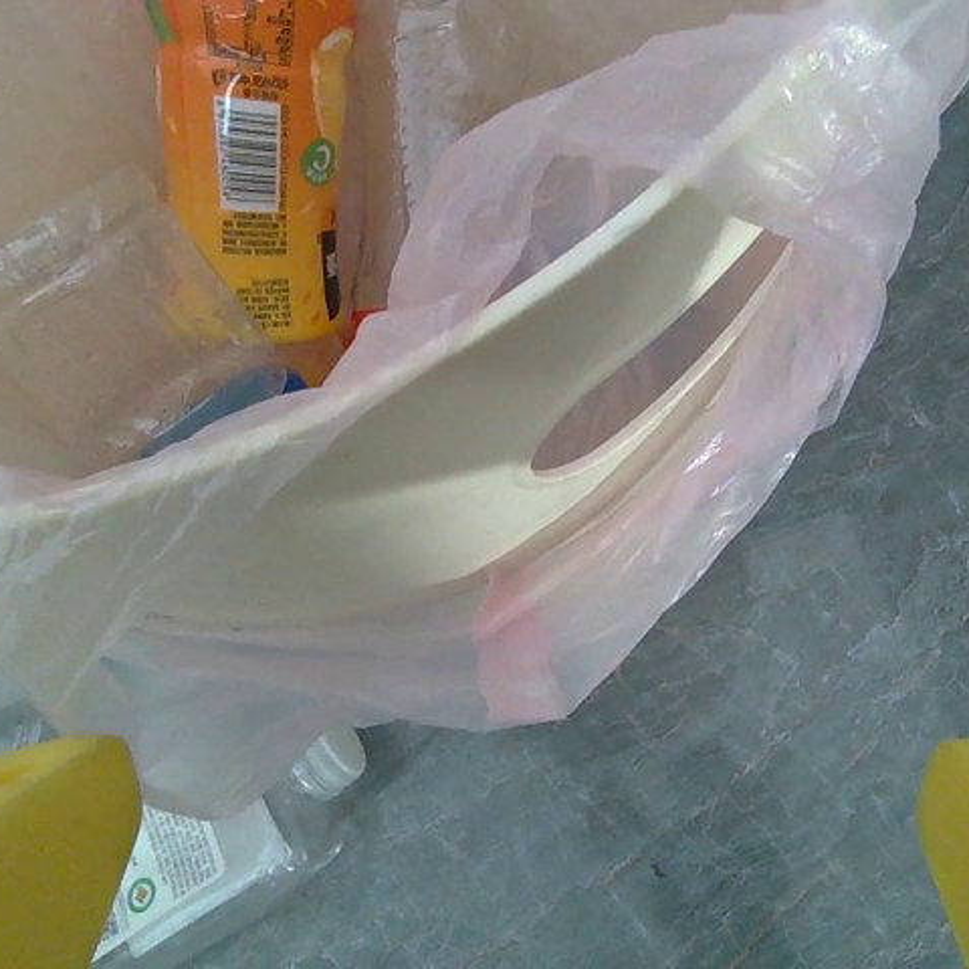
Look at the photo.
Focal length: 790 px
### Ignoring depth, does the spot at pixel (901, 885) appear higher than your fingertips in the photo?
No.

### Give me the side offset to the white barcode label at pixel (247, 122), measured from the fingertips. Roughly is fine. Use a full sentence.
To be in line with the white barcode label at pixel (247, 122), the fingertips should slide 9 centimetres left.

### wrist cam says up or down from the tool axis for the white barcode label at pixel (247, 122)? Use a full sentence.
To point right at the white barcode label at pixel (247, 122), the image-frame shift for the gripper is up.

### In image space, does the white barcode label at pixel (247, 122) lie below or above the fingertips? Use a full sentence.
The white barcode label at pixel (247, 122) appears above the fingertips in the picture.

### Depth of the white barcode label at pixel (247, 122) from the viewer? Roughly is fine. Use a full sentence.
From the lens, the white barcode label at pixel (247, 122) is about 24 centimetres away.

